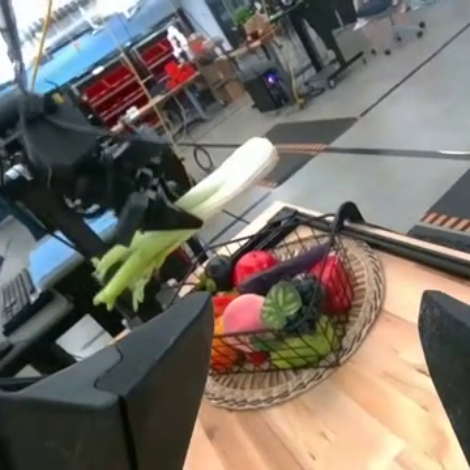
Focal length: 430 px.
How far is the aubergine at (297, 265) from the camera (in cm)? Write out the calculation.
Actual span: about 15.1 cm
Edge pixels: (242, 293), (328, 250)
Span in pixels = sqrt((328 - 242)^2 + (293 - 250)^2) = 96 px
Distance from the camera = focal length * actual span / span in pixels = 430 * 15.1 / 96 = 67.6 cm
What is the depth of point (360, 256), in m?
0.753
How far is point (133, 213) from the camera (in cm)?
46.2
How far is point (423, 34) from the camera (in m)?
5.096
